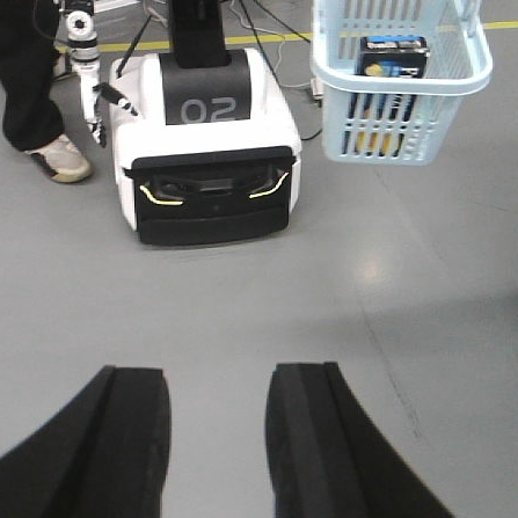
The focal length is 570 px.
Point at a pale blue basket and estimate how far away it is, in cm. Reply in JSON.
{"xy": [372, 136], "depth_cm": 82.7}
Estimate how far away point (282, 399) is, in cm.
12.6
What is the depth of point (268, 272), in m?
1.45
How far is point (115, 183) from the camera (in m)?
1.68
